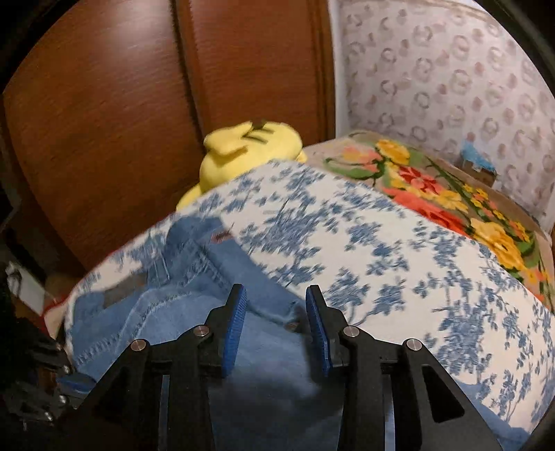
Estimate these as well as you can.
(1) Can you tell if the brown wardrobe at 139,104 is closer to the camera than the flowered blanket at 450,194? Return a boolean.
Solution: true
